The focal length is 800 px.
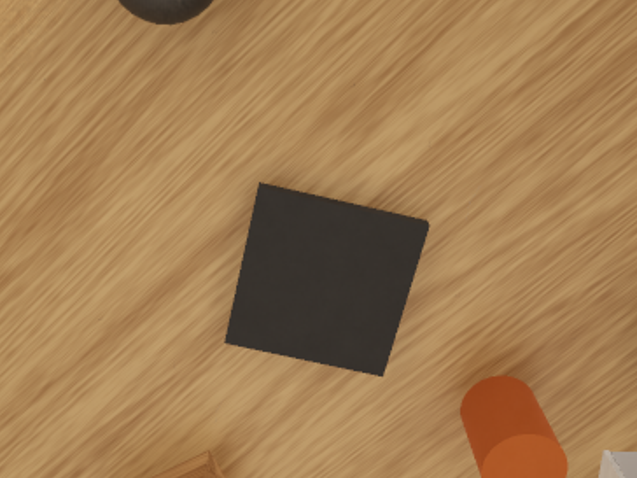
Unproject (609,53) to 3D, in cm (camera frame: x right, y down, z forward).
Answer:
(11.3, -7.1, 31.9)

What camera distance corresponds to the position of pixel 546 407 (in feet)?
1.212

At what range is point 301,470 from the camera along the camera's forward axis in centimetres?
37.9

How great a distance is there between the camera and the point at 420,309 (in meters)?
0.353

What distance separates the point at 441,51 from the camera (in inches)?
12.53

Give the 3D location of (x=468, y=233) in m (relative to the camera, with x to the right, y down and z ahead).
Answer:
(0.064, -0.002, 0.342)

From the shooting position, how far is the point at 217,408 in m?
0.368

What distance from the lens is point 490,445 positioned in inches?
12.66

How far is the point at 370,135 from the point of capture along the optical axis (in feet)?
1.077

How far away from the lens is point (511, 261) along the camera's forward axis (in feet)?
1.136
